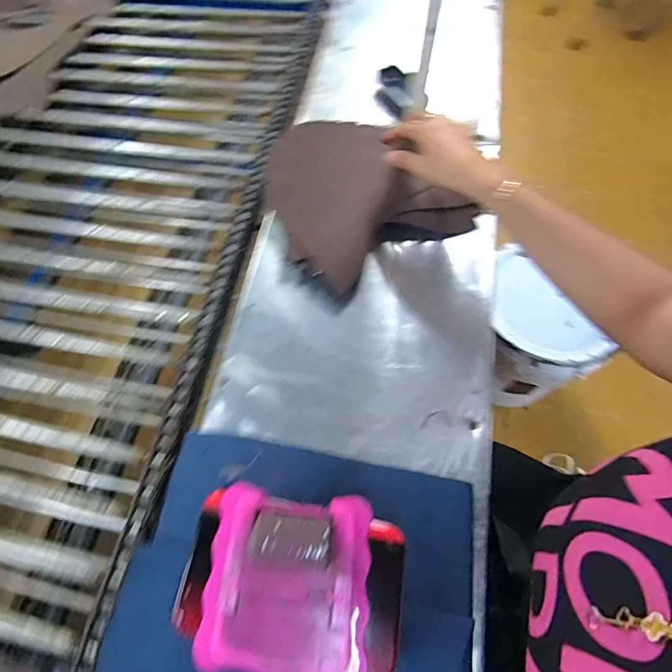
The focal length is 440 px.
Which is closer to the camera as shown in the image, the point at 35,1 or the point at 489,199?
the point at 489,199

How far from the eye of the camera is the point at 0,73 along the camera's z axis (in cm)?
77.5

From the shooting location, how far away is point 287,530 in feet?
1.047

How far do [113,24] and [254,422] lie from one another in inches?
35.65

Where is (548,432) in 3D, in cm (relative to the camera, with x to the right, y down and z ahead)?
(55.1, 24.8, 123.4)

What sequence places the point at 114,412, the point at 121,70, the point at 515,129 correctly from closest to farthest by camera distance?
the point at 114,412, the point at 121,70, the point at 515,129

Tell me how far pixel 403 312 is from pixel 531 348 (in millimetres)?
501

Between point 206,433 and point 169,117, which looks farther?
point 169,117

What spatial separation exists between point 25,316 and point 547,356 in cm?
90.8

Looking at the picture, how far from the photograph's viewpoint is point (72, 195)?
64.2 centimetres

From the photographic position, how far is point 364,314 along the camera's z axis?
0.537 m

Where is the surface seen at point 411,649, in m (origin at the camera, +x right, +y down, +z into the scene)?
(0.061, 0.260, 0.395)

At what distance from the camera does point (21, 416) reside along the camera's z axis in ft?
1.639

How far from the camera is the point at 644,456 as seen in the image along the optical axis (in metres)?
0.289

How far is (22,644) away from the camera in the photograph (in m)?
0.421

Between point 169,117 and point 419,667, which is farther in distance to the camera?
point 169,117

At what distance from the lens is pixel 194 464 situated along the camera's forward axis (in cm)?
46.5

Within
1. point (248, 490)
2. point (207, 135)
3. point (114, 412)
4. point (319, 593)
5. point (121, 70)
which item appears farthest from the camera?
point (121, 70)

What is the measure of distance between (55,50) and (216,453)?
891 millimetres

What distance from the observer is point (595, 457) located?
1192 millimetres

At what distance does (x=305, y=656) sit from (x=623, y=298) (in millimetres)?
391

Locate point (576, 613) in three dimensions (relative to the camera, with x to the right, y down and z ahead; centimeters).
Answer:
(13.0, 15.1, 26.6)

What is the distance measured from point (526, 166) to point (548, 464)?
1.501 m
